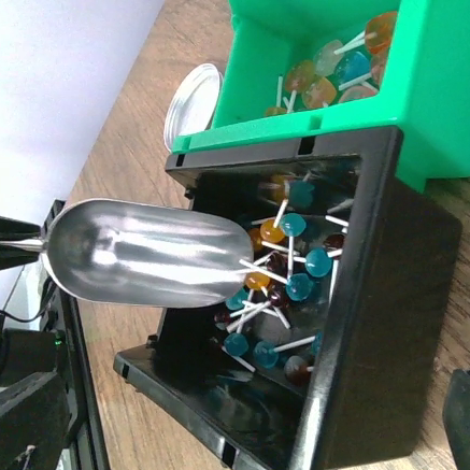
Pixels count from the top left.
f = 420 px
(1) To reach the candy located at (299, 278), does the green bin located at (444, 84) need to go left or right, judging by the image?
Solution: Left
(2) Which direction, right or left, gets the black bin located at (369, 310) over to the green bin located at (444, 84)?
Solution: Right
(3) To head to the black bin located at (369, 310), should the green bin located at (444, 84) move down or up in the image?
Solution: Down
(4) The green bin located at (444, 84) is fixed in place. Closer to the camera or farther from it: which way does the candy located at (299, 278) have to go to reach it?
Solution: Closer
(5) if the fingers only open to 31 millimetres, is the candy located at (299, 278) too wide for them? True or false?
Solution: False
